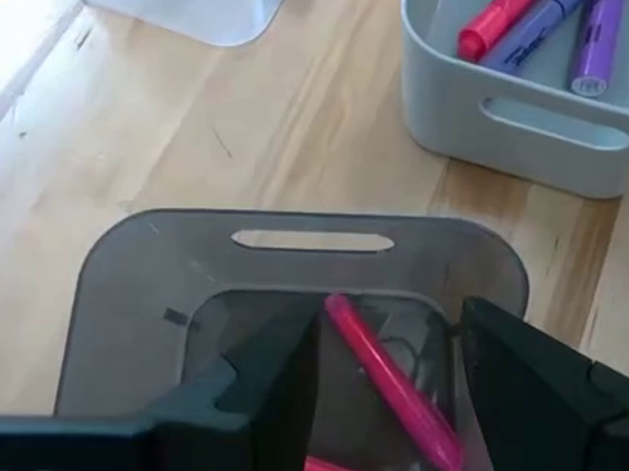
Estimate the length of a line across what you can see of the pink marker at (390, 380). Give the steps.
Physical size ≈ 9.1 cm
Edges: (328, 298), (459, 469)
Apparent size = √((459 − 328)² + (469 − 298)²) = 215 px
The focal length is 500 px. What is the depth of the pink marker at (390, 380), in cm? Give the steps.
Depth = focal length × physical size ÷ apparent size = 500 × 9.1 ÷ 215 = 21.2 cm
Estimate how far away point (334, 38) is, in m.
0.28
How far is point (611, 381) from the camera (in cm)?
6.9
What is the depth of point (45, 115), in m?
0.26
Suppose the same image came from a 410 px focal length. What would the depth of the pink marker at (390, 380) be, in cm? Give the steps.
Depth = focal length × physical size ÷ apparent size = 410 × 9.1 ÷ 215 = 17.4 cm
